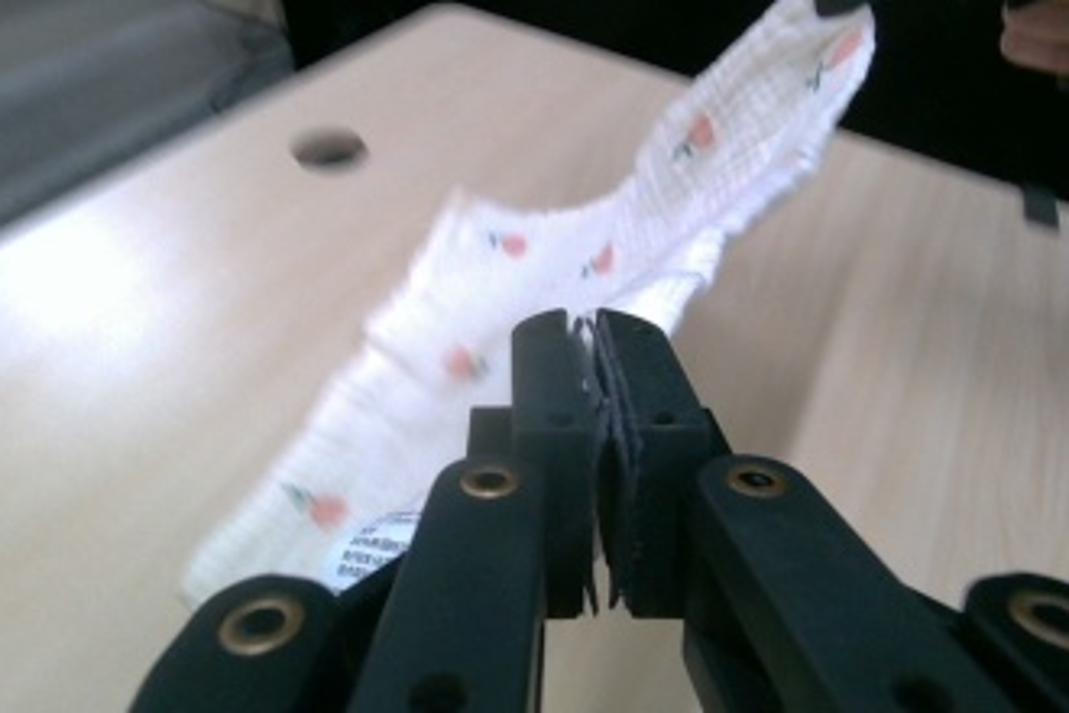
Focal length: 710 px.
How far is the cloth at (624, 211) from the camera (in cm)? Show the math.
Actual span: about 32.9 cm
Edges: (189, 568), (866, 13)
Span in pixels = sqrt((866 - 189)^2 + (568 - 13)^2) = 875 px
Distance from the camera = focal length * actual span / span in pixels = 710 * 32.9 / 875 = 26.7 cm
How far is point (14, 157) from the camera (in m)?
1.466
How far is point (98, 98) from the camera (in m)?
1.595
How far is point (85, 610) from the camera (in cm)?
25.9
